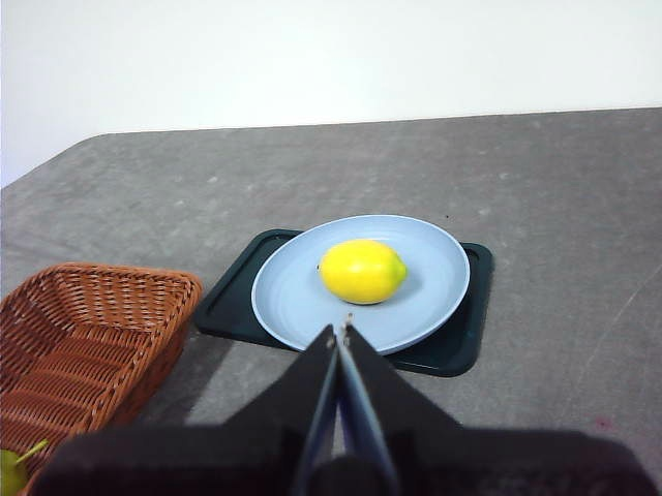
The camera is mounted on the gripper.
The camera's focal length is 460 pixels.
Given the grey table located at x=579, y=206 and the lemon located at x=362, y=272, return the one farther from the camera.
The grey table
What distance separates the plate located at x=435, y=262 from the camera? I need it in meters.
About 0.440 meters
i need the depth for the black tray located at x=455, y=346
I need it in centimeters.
About 36.8 centimeters
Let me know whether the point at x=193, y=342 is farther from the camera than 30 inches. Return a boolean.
False
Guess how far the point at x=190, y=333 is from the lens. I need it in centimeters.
About 44.6 centimeters
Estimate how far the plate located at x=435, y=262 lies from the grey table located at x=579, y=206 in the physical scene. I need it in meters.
About 0.183 meters
